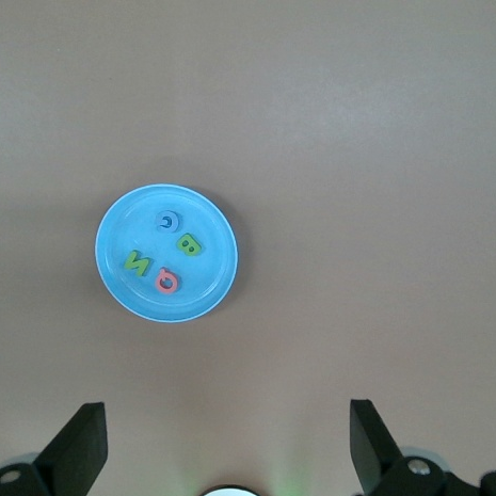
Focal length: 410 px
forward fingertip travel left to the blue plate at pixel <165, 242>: 43 centimeters
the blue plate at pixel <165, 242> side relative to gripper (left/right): left
